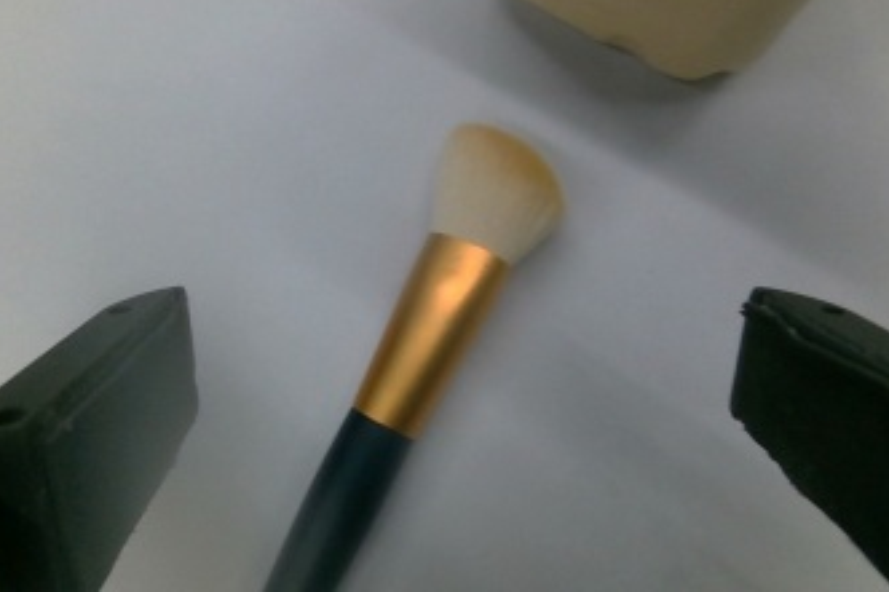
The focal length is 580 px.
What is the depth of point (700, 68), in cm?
15.1
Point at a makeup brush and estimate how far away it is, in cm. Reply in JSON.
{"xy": [496, 212], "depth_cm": 13.7}
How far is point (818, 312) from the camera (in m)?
0.082
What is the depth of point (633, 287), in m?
0.148
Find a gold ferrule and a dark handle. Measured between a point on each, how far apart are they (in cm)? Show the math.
Gold ferrule: at (456, 277), depth ≈ 13.7 cm
Dark handle: at (362, 462), depth ≈ 13.1 cm
Gap in the image plane ≈ 4.7 cm
Depth gap = 13.7 - 13.1 = 0.6 cm
Straight-line distance = √(gap in the image plane² + depth gap²) = √(4.7² + 0.6²) = 4.7 cm
